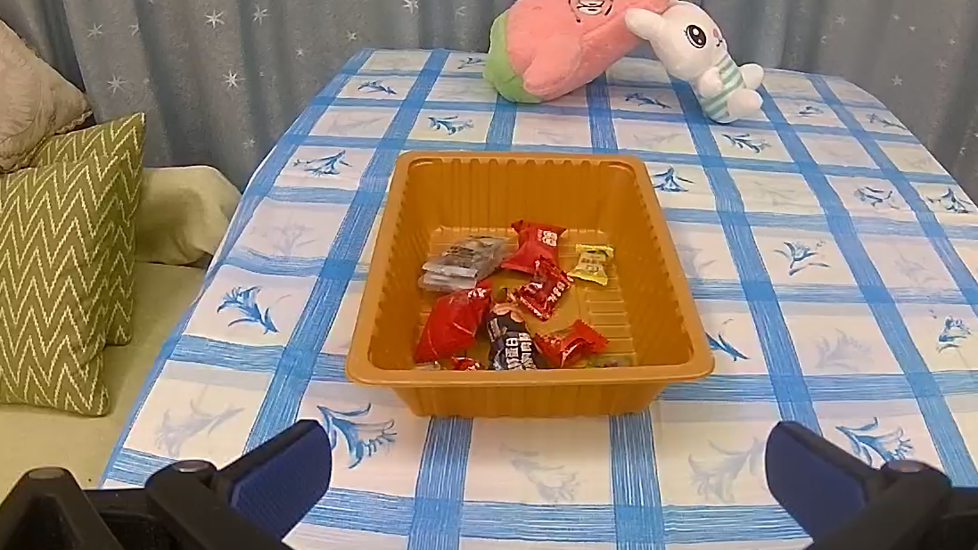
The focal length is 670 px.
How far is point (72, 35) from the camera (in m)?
0.942
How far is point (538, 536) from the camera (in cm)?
35.9
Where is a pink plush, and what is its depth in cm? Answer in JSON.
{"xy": [554, 40], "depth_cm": 75.1}
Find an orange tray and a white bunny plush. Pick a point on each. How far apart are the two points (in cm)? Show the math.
Orange tray: pixel (440, 201), depth ≈ 58.5 cm
White bunny plush: pixel (683, 36), depth ≈ 73.5 cm
Offset across the image ≈ 32.9 cm
Depth offset = 73.5 − 58.5 = 15.0 cm
Distance = √(offset across the image² + depth offset²) = √(32.9² + 15.0²) = 36.2 cm
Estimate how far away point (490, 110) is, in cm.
80.1
